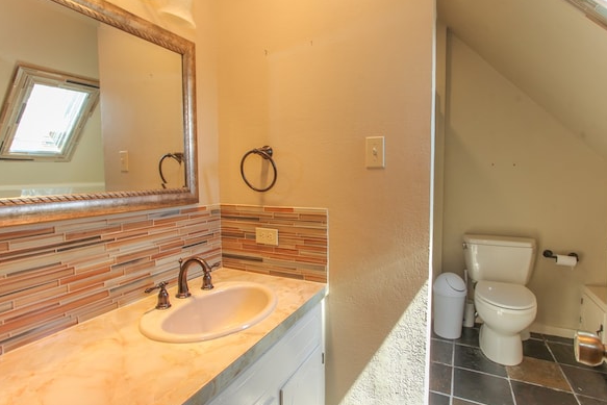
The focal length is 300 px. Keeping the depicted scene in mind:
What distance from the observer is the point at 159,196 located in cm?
120

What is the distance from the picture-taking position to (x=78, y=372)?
0.75m

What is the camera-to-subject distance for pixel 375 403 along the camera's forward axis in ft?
4.16

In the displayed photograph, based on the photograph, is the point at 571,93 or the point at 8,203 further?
the point at 571,93

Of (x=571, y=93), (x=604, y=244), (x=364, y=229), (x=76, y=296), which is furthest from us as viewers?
(x=604, y=244)

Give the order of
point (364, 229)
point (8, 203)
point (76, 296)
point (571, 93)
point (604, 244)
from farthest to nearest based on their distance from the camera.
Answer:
point (604, 244), point (571, 93), point (364, 229), point (76, 296), point (8, 203)

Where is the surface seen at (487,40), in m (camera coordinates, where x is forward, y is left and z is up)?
(1.95, -1.20, 1.06)

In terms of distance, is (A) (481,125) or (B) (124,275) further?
(A) (481,125)

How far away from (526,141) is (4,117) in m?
2.87

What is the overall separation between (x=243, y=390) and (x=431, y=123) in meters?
1.06

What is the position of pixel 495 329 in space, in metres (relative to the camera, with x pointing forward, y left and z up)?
(1.97, -1.26, -0.83)

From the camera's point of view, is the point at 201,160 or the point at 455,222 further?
the point at 455,222

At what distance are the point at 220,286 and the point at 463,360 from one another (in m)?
1.79

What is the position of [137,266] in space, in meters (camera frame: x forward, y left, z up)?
(1.15, 0.61, -0.23)

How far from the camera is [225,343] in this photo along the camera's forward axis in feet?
2.77

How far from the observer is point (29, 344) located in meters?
0.88

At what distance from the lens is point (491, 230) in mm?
2411

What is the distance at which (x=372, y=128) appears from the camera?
1.18 m

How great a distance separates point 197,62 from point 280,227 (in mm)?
821

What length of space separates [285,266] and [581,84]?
1722mm

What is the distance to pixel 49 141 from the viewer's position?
92cm

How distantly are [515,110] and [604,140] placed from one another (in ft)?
2.01

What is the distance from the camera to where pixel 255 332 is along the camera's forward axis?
2.94 feet
